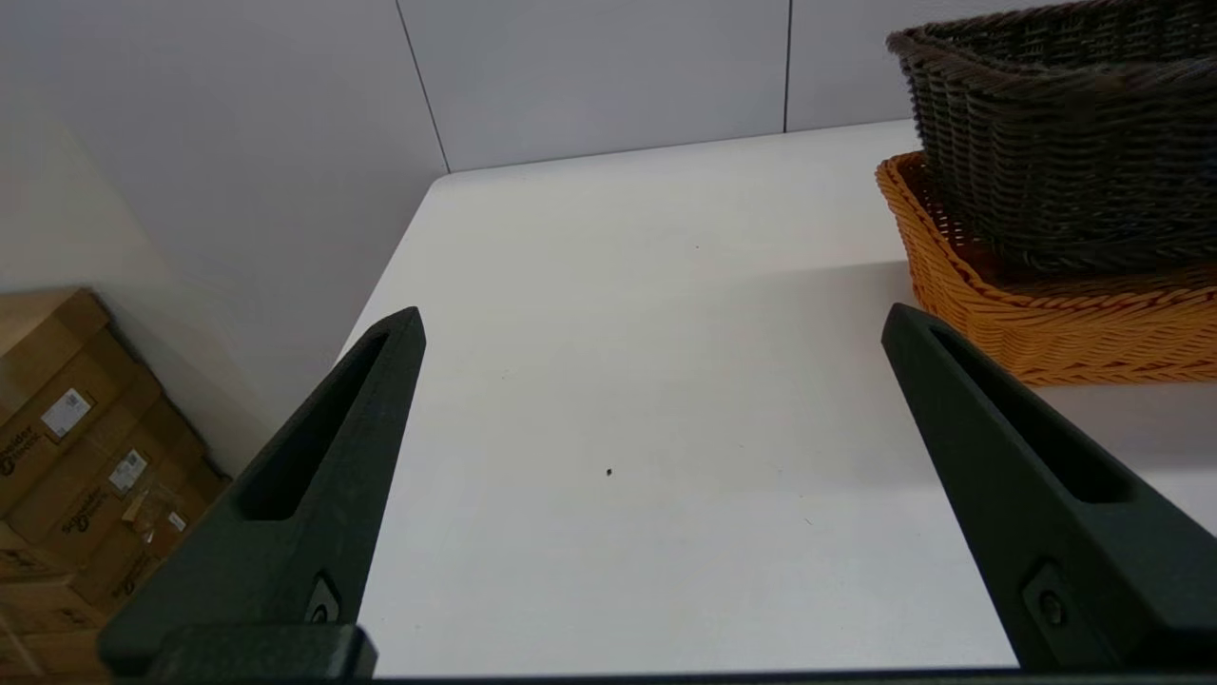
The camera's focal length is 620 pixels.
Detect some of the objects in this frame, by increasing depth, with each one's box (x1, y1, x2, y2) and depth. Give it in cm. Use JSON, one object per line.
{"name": "dark brown wicker basket", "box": [888, 0, 1217, 273], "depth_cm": 28.4}
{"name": "orange wicker basket", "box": [877, 152, 1217, 385], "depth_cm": 29.9}
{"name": "brown cardboard box", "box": [0, 289, 108, 425], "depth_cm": 82.6}
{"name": "brown cardboard box", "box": [0, 366, 161, 544], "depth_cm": 82.7}
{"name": "brown cardboard box", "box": [0, 331, 136, 515], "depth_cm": 86.3}
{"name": "brown cardboard box", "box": [0, 523, 160, 635], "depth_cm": 91.2}
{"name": "brown cardboard box", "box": [15, 630, 106, 675], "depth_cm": 101.7}
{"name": "brown cardboard box", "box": [37, 398, 204, 568], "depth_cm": 103.9}

